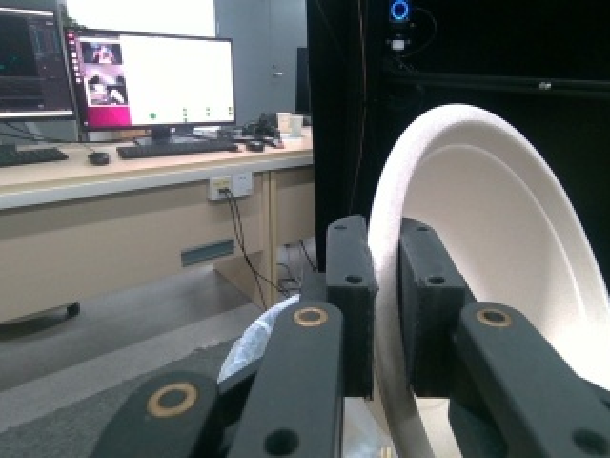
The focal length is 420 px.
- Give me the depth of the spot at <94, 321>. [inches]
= 74.6
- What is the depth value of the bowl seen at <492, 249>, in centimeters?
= 19.1
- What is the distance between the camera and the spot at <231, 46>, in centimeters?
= 181.3
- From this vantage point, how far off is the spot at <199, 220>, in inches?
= 62.5
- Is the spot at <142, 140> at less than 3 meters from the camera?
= yep
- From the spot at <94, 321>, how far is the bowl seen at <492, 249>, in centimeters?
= 202.3
